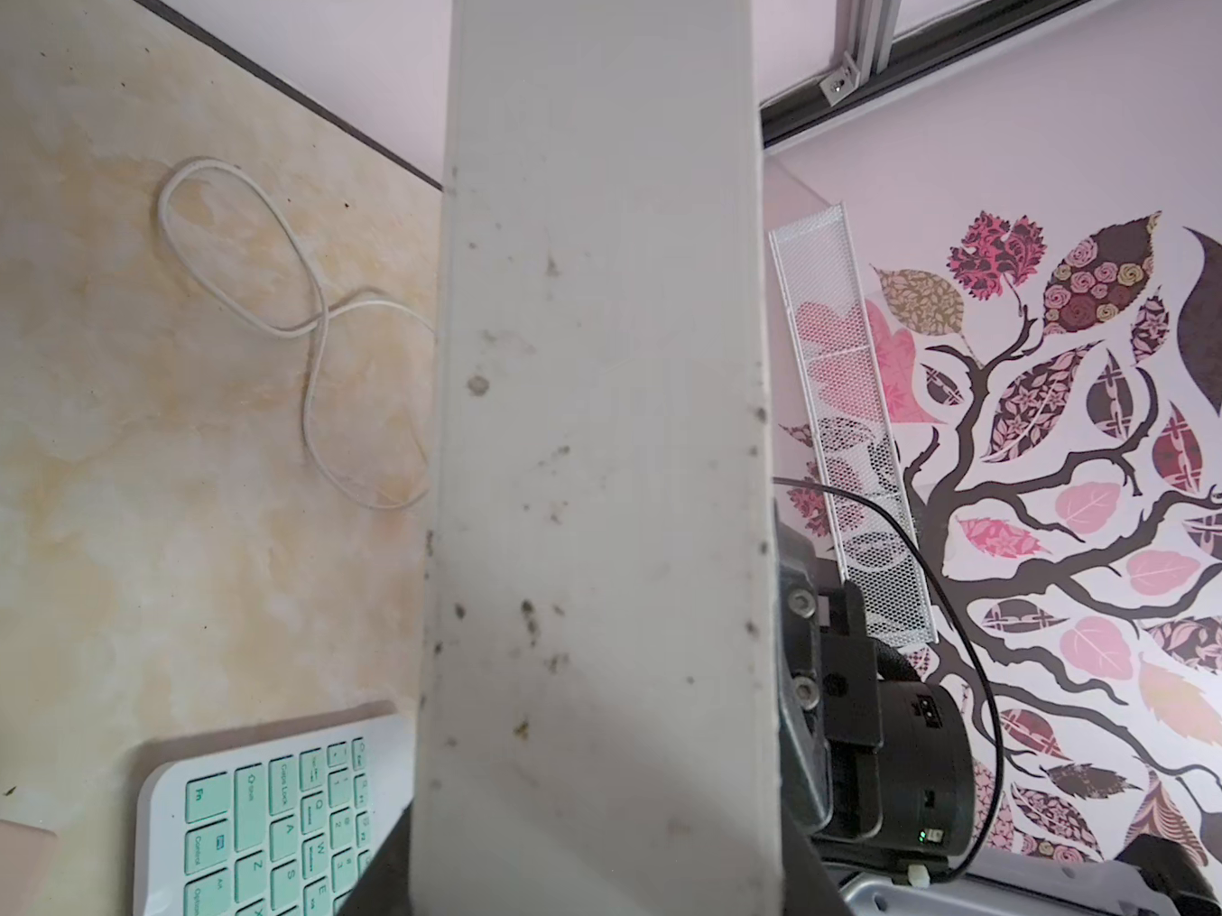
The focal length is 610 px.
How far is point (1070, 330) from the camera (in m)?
0.619
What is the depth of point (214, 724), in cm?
26.5
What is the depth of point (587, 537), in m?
0.073
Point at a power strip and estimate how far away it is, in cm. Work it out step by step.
Position in the image: (600, 425)
Edges: (435, 495), (772, 495)
Size in the image = 772 - 435 = 337 px
Actual size: about 4.1 cm
Distance from the camera = focal length * actual size / size in the image = 610 * 4.1 / 337 = 7.4 cm
